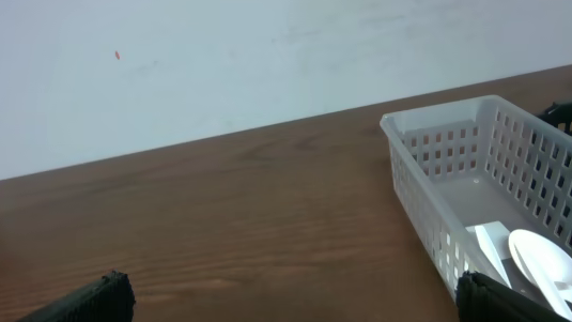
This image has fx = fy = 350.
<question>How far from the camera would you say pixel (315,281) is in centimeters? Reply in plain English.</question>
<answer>I'd estimate 30.2cm.</answer>
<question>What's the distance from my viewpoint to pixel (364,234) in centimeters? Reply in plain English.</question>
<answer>Roughly 34.1cm from the viewpoint.</answer>
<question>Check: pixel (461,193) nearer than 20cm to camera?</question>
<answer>No.</answer>
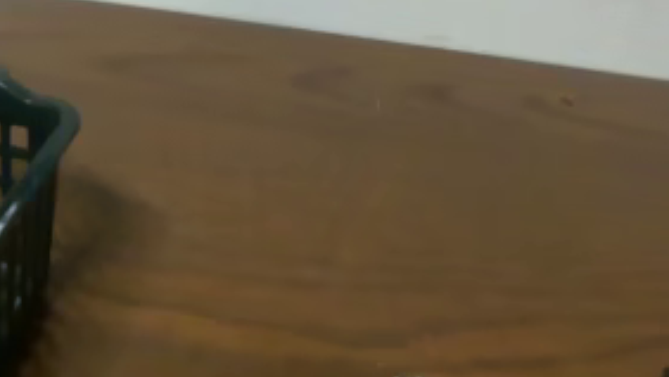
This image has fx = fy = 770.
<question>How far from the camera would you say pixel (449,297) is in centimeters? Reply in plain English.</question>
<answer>I'd estimate 37.3cm.</answer>
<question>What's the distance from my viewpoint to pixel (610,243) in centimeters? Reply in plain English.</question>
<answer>Roughly 43.1cm from the viewpoint.</answer>
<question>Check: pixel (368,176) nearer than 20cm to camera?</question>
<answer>No.</answer>
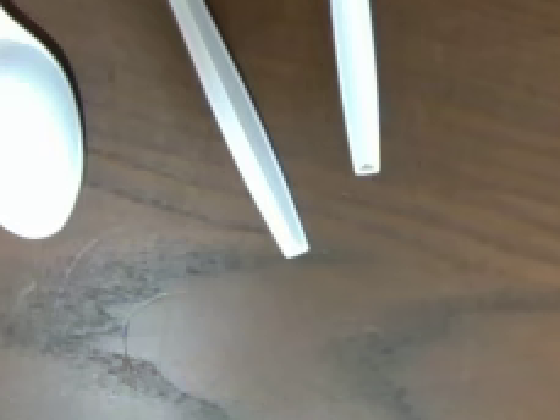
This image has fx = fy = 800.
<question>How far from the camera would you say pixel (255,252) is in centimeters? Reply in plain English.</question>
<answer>I'd estimate 25.0cm.</answer>
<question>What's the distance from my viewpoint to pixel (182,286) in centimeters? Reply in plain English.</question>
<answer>Roughly 25.2cm from the viewpoint.</answer>
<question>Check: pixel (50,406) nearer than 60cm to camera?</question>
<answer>Yes.</answer>
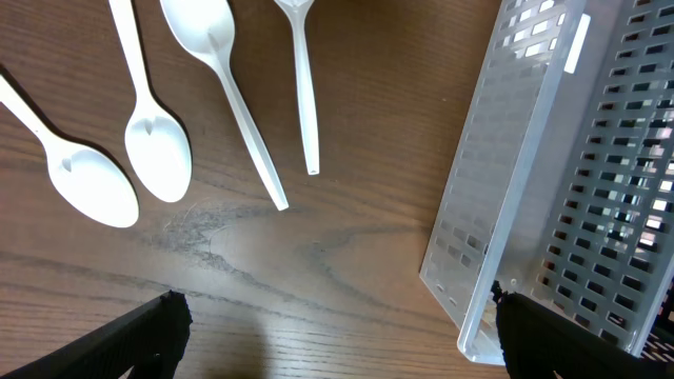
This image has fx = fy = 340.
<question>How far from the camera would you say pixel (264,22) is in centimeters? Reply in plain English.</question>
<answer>I'd estimate 22.2cm.</answer>
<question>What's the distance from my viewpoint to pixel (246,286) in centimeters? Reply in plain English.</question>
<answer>Roughly 25.3cm from the viewpoint.</answer>
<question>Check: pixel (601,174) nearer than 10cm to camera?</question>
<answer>No.</answer>
